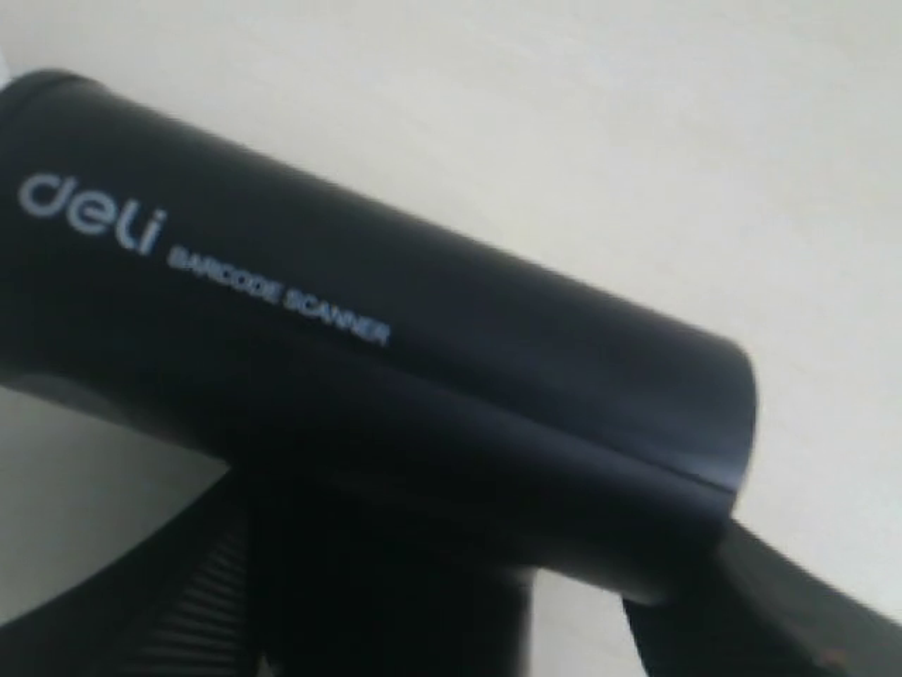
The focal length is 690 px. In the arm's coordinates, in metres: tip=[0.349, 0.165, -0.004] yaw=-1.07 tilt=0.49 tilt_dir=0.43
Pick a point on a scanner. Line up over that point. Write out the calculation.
Scanner: at (354, 367)
Going straight down, the gripper lands at: (446, 497)
Offset right in the picture ≈ -0.013 m
Offset up in the picture ≈ 0.020 m
Picture right, in the arm's axes = (cos(yaw), sin(yaw)) = (cos(-1.07), sin(-1.07)) = (0.480, -0.877)
Picture up, in the arm's axes = (-sin(yaw), cos(yaw)) = (0.877, 0.480)
Move = offset right · picture right + offset up · picture up = -0.013 · (0.480, -0.877) + 0.020 · (0.877, 0.480) = (0.011, 0.021) m
Target = tip + move = (0.349, 0.165) + (0.011, 0.021) = (0.360, 0.186) m
Length of the move = √(0.011² + 0.021²) = 0.024 m
Already lined up (within 0.02 m)? 0.024 ≥ 0.02, so no
